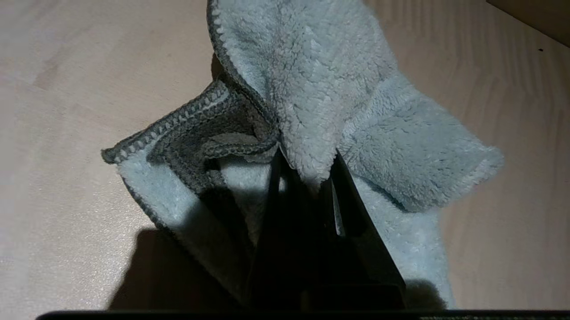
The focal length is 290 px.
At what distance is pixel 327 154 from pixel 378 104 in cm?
4.2

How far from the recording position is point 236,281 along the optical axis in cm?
11.0

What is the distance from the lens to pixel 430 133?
0.119 metres

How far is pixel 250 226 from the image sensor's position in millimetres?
114

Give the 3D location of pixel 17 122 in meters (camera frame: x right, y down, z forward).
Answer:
(-0.105, -0.015, 0.110)

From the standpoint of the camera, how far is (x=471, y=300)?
139mm

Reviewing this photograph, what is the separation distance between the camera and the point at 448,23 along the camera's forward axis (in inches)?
7.73

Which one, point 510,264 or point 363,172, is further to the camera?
point 510,264

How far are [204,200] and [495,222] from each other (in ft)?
0.509

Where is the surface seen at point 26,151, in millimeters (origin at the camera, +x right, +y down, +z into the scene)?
(-99, -4, 108)

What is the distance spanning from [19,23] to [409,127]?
173mm

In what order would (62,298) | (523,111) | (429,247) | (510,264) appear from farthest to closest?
(523,111)
(510,264)
(429,247)
(62,298)

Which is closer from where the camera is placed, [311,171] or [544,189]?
[311,171]

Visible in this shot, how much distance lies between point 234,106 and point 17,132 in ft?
0.274

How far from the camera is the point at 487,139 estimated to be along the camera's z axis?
0.571 feet

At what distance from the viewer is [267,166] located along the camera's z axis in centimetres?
11.8

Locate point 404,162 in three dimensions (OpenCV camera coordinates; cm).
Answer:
(4.8, 0.1, 11.8)

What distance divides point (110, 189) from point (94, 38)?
71 mm

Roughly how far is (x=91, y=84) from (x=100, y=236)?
6.5 centimetres

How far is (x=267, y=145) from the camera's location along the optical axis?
0.108 m

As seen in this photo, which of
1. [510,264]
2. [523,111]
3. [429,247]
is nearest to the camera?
[429,247]

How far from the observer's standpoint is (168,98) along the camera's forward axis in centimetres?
12.9

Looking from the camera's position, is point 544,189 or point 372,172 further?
point 544,189
